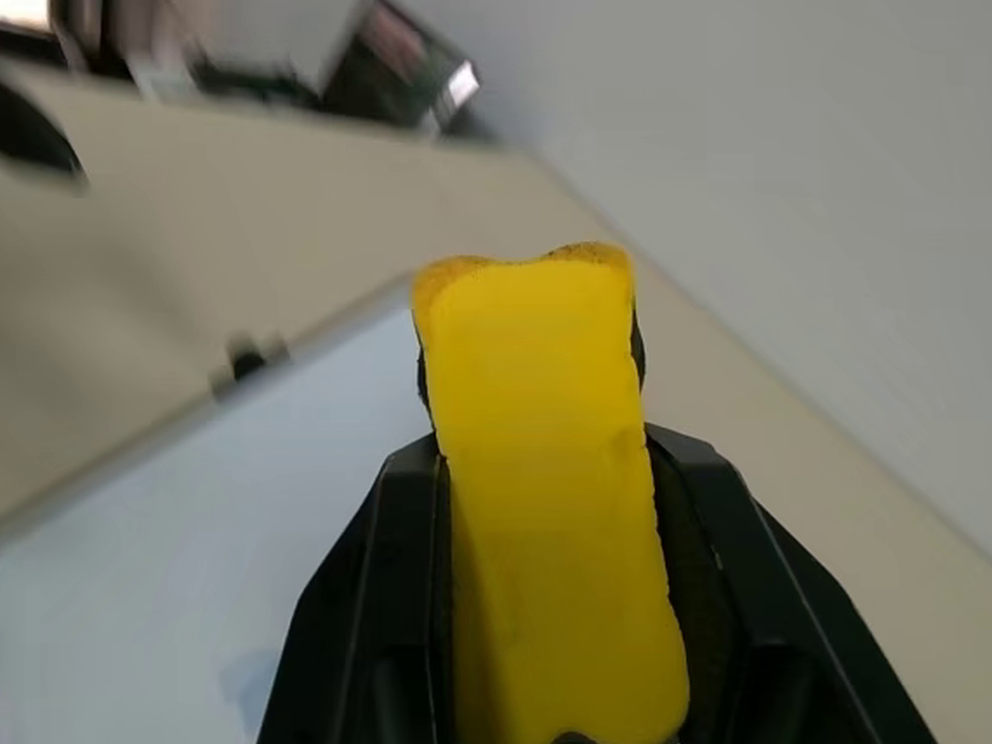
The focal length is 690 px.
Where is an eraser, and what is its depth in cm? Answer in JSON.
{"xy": [553, 499], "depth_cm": 7.9}
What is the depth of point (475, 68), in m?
0.837
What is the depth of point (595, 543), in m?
0.077
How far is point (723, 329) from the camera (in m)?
0.638
